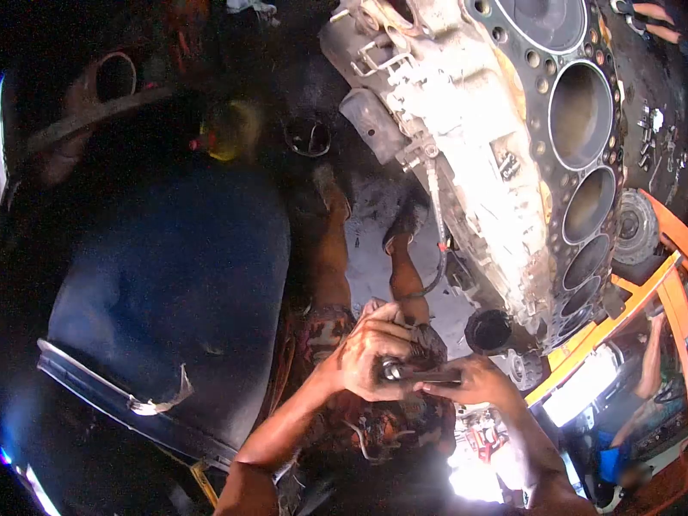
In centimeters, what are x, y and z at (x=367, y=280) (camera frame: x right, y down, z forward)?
(12.6, 11.9, 141.8)

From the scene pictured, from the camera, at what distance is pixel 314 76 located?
2.838 ft

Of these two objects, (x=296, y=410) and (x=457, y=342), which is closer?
(x=296, y=410)

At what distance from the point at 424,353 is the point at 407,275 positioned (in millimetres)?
412

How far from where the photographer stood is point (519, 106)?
7.03 inches

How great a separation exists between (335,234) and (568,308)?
2.380 ft

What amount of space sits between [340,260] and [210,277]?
392 millimetres

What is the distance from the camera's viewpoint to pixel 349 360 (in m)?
0.306

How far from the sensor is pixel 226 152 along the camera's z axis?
2.484 ft

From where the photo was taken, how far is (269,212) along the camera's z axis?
0.756 meters

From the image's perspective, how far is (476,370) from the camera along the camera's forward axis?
358 mm

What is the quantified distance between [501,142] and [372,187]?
2.901 feet

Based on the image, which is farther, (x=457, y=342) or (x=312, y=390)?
(x=457, y=342)

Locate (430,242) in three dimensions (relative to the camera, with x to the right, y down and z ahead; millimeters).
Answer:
(374, -68, 1108)

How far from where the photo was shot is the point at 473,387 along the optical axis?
1.122 feet

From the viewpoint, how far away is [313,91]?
0.864 metres

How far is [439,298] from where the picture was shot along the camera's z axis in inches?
57.68

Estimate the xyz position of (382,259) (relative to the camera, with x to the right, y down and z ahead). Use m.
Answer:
(0.186, 0.009, 1.283)

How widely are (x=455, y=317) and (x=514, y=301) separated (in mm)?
1178

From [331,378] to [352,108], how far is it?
19.61 inches
